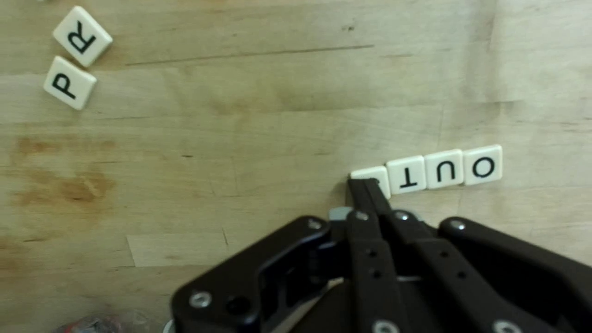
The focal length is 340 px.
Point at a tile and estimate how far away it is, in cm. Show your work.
Position in the image: (81, 35)
Endpoints: (67, 51), (96, 21)
Size in pixels = sqrt((96 - 67)^2 + (51 - 21)^2) = 42 px
True size ≈ 2.0 cm
Depth = focal length * true size / size in pixels = 340 * 2.0 / 42 = 16.2 cm
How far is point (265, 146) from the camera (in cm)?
17.4
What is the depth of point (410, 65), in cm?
15.6
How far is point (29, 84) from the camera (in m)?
0.164
